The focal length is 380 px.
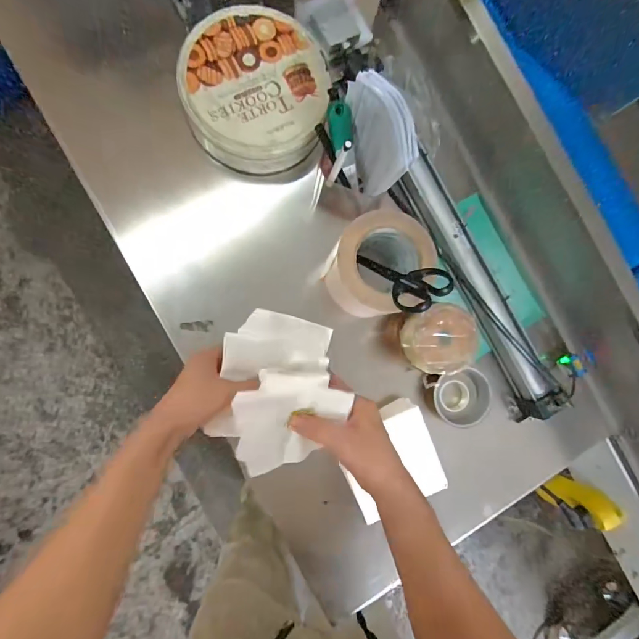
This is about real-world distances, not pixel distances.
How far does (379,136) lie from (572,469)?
26.93 inches

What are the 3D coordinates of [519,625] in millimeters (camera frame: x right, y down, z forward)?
(713, 1089, 1368)

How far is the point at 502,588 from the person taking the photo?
1397mm

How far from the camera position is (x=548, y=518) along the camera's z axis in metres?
1.332

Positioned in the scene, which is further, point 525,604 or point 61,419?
point 525,604

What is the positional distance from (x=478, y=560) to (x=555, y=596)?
0.838 feet

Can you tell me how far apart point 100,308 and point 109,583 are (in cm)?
108.7

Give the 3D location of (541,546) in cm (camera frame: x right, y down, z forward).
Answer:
(77.9, 79.7, 135.0)

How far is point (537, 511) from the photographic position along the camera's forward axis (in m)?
1.351

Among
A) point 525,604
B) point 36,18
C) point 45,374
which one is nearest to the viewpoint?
point 36,18

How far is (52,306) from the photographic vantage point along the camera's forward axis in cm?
121.2

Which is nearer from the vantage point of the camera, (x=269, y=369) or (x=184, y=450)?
(x=269, y=369)

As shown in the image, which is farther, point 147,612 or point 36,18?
point 147,612

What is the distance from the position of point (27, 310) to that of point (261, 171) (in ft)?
3.543

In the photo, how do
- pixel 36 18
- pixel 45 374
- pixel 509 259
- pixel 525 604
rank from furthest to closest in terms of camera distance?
pixel 525 604 > pixel 45 374 > pixel 509 259 > pixel 36 18

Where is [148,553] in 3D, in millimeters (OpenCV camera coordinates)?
(-528, 722, 1184)

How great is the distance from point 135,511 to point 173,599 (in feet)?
3.754

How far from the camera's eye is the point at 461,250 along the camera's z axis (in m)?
0.516

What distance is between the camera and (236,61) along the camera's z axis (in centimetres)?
47.2

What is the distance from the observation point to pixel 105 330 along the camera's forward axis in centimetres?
122.6

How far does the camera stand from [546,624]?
1401 millimetres

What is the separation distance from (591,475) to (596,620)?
1059 mm

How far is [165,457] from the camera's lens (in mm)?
362
